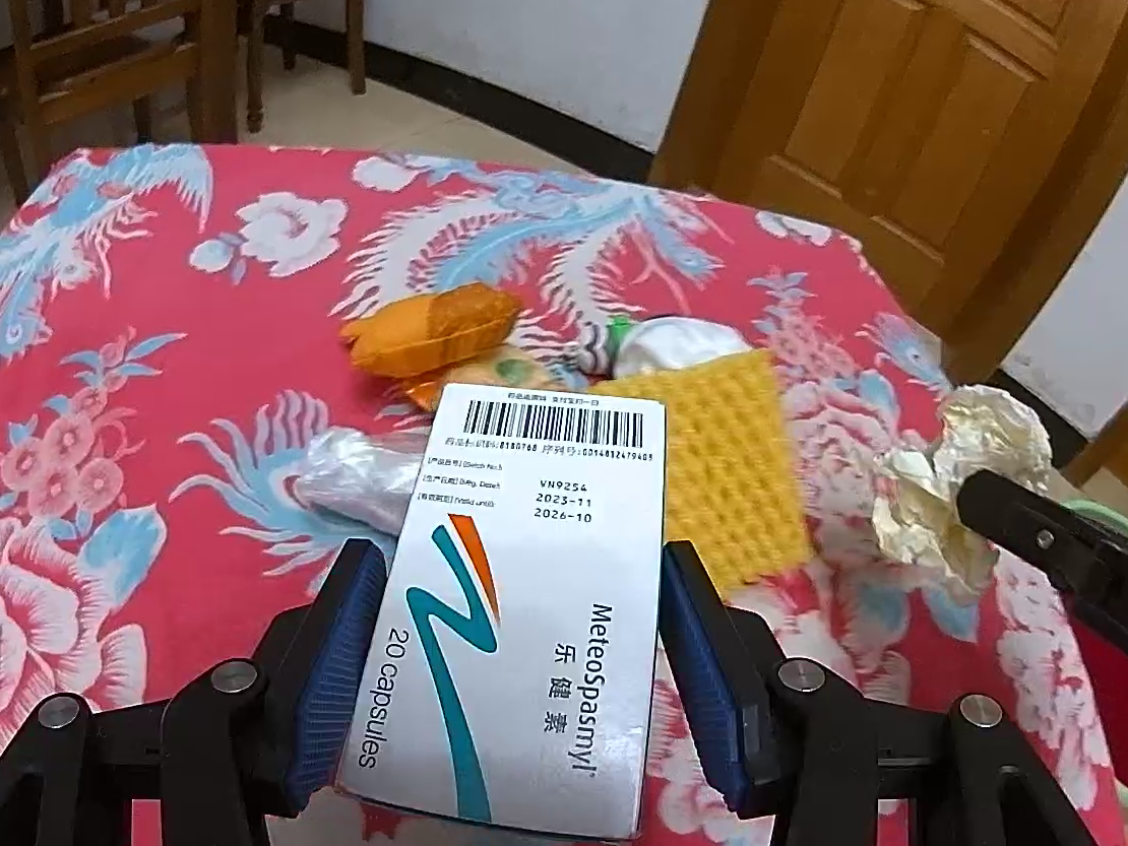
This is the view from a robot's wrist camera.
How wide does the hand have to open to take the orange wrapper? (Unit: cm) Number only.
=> 2.6
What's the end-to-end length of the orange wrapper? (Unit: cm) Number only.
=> 6.2
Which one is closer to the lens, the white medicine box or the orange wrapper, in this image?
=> white medicine box
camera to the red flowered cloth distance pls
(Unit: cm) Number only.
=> 17.0
